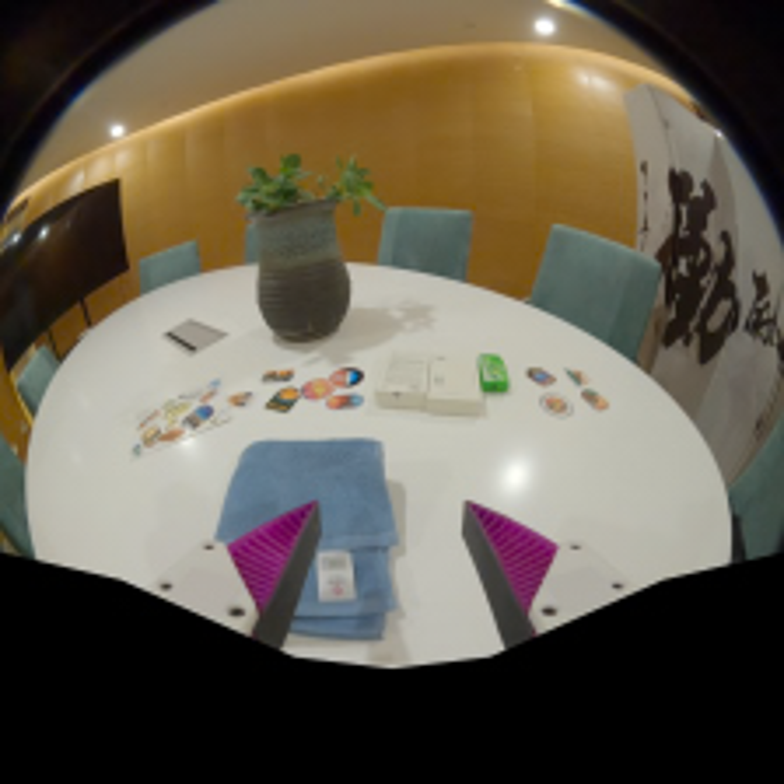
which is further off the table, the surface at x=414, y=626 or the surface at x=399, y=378 surface at x=399, y=378
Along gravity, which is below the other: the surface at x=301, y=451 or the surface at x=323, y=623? surface at x=323, y=623
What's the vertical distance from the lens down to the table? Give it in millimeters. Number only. 288
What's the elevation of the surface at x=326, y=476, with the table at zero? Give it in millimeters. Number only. 52
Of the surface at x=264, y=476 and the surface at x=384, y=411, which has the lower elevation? surface at x=384, y=411
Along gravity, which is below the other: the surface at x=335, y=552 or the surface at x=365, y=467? surface at x=335, y=552
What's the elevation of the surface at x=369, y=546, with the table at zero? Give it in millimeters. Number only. 24
